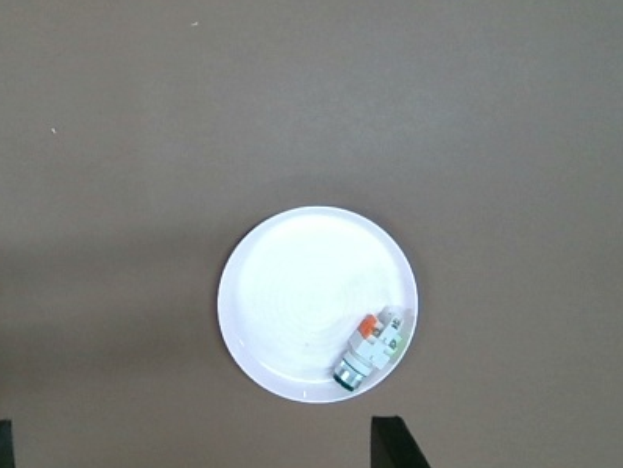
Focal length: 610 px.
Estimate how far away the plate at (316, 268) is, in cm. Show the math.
Actual size ≈ 18.4 cm
Opposite edges: (218, 304), (417, 304)
Apparent size = 417 − 218 = 199 px
Depth = focal length × actual size / apparent size = 610 × 18.4 / 199 = 56.4 cm
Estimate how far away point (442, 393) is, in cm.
57.6
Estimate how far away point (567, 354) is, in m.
0.57
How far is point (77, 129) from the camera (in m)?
0.58
